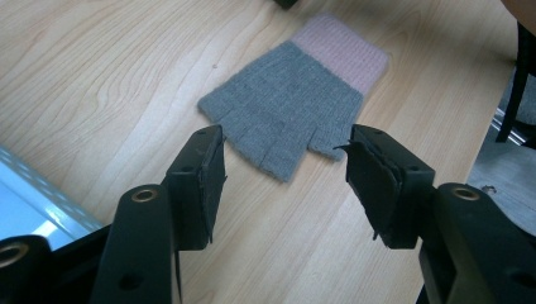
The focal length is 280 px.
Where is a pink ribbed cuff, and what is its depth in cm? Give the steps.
Location: (328, 41)
Opposite edges: (306, 25), (378, 76)
Span in pixels = sqrt((378 - 306)**2 + (76 - 25)**2) = 88 px
Actual span ~ 8.5 cm
Distance from the camera = focal length * actual span / span in pixels = 280 * 8.5 / 88 = 27.0 cm
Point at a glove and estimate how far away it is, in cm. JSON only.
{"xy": [285, 105], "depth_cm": 23.1}
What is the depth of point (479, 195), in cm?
7.0
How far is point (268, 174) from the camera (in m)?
0.211
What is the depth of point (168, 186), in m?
0.078
